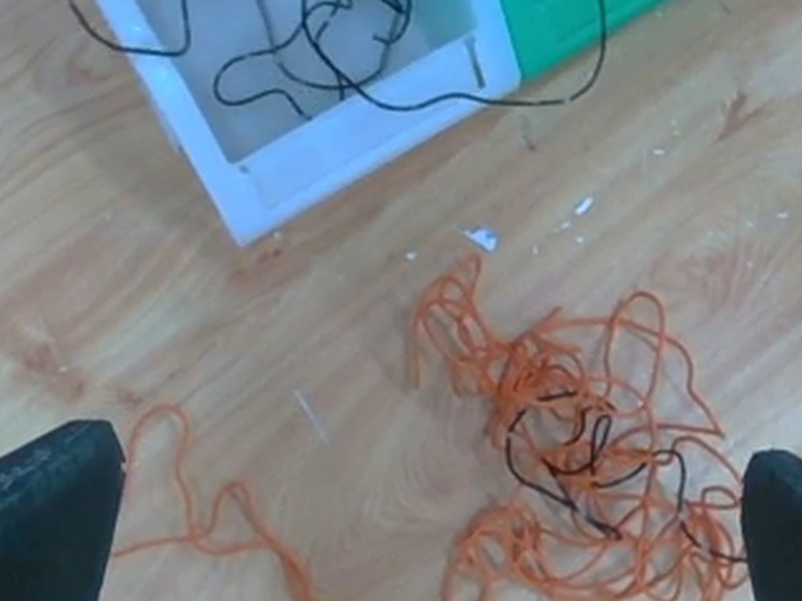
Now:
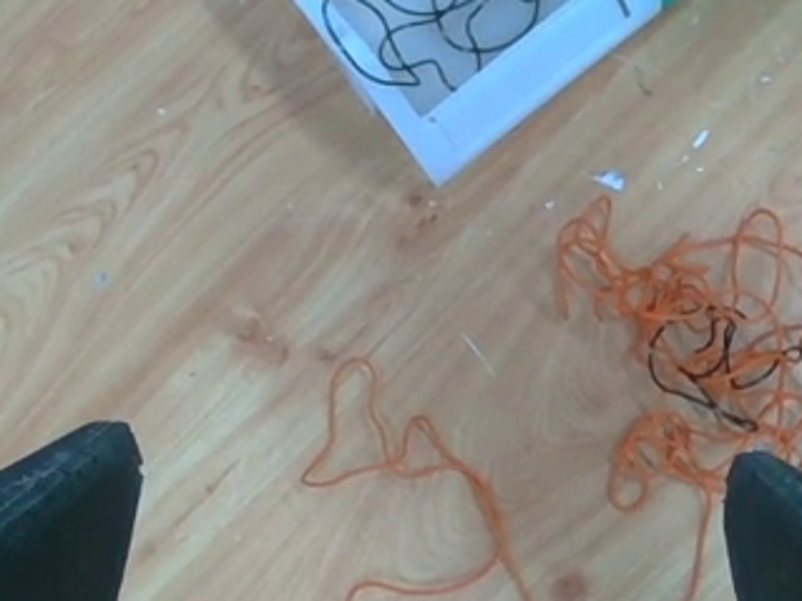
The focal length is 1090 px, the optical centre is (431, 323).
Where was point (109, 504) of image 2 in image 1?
on the gripper
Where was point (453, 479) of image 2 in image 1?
[265, 560]
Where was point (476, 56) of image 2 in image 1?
[348, 77]
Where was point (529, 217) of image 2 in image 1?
[387, 266]
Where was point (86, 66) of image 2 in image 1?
out of view
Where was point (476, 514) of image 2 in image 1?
out of view
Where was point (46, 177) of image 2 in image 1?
out of view
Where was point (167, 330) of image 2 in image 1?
out of view
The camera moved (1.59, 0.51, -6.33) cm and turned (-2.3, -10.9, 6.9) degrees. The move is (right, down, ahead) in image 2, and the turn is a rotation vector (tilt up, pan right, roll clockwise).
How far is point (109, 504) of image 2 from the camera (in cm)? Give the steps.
Same point in image 1: it moves with the camera, so can't triangulate
Depth ≈ 13.8 cm
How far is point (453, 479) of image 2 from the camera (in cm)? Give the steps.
Same point in image 1: (265, 560)
Lens distortion: small
Corrected for the turn = (265, 560) rotated by (2.3, 10.9, -6.9) degrees = (500, 518)
Disparity in x = 500 - 453 = 47 px
Pixels from centre = 500 - 431 = 69 px
Depth = (focal length × move right - pixels from centre × move ahead) / disparity = (1090 × 1.59 - 69 × (-6.33)) / 47 = (1733.1 - (-436.77)) / 47 = 2169.87 / 47 = 46.2 cm
